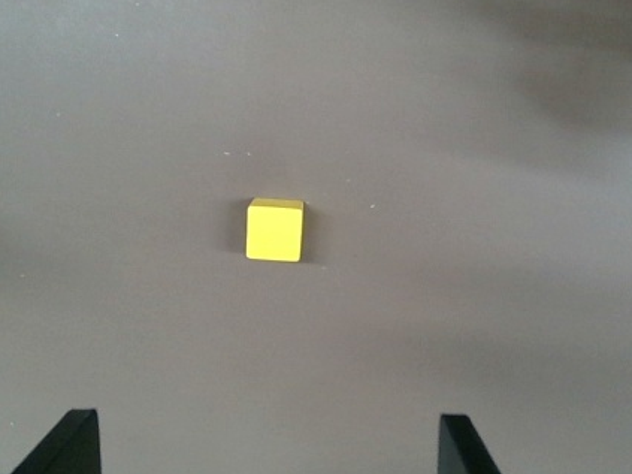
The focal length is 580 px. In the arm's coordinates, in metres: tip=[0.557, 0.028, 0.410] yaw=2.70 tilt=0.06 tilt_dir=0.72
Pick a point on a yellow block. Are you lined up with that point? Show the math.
Yellow block: pixel (274, 222)
Where the gripper would land: (307, 207)
Gap right in the image ≈ -0.029 m
Gap up in the image ≈ -0.005 m
Image right, in the arm's axes = (cos(yaw), sin(yaw)) = (cos(2.70), sin(2.70)) = (-0.904, 0.427)
Image up, in the arm's axes = (-sin(yaw), cos(yaw)) = (-0.427, -0.904)
Move = gap right · image right + gap up · image up = -0.029 · (-0.904, 0.427) + (-0.005) · (-0.427, -0.904) = (0.028, -0.008) m
Target = tip + move = (0.557, 0.028) + (0.028, -0.008) = (0.585, 0.020) m
Length of the move = √(0.028² + (-0.008)²) = 0.029 m
Lined up (within 0.02 m)? 0.029 ≥ 0.02, so no
